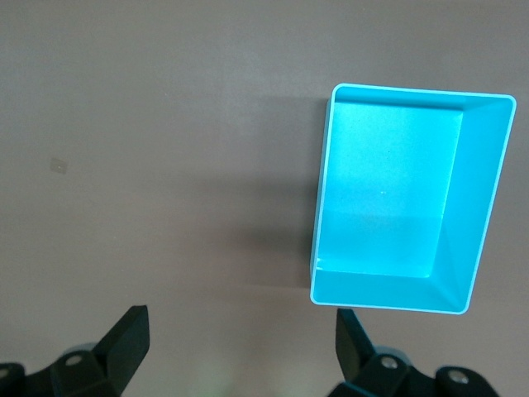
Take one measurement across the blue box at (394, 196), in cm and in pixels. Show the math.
Physical size ≈ 24.9 cm
Edges: (318, 189), (491, 207)
Apparent size = √((491 - 318)² + (207 - 189)²) = 174 px
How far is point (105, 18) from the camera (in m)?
0.50
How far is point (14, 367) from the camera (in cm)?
12.9
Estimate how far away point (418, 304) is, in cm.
49.2
